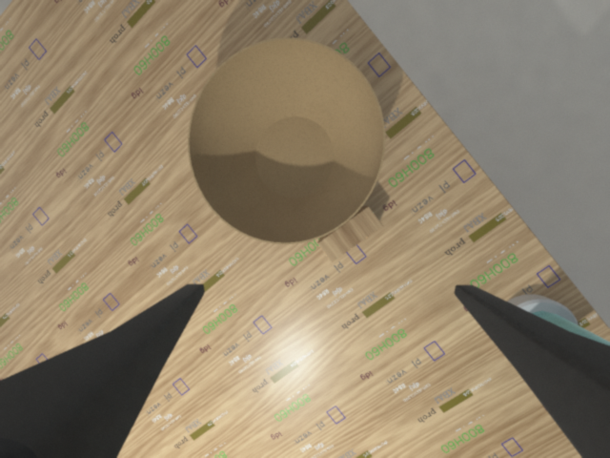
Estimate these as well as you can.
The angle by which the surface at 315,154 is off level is 0°.
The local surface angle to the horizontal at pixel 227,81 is 71°.
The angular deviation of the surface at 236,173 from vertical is 40°.
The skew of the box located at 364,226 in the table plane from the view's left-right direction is 37°.
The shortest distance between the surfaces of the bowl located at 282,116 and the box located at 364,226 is 0.9 inches.
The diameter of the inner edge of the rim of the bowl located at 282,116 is 8.0 inches.
